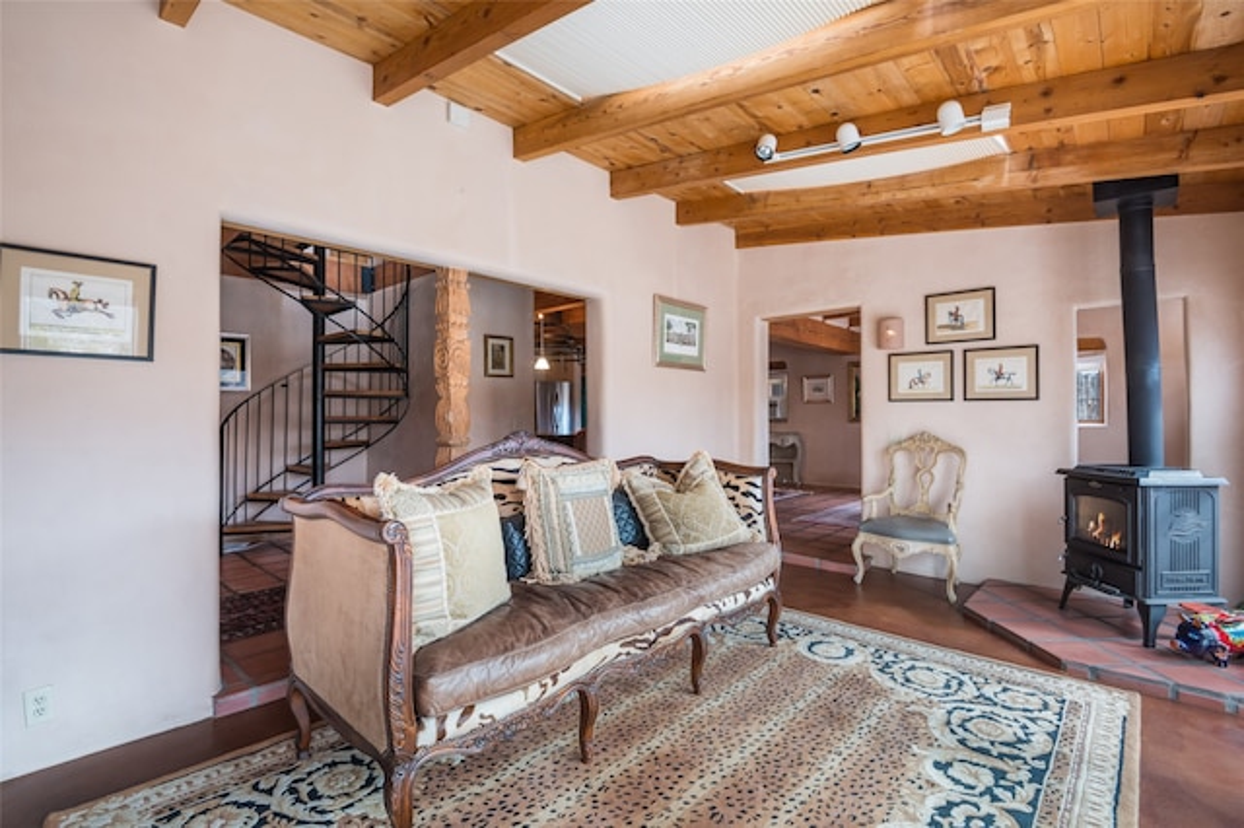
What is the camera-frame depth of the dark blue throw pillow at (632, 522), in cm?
302.0
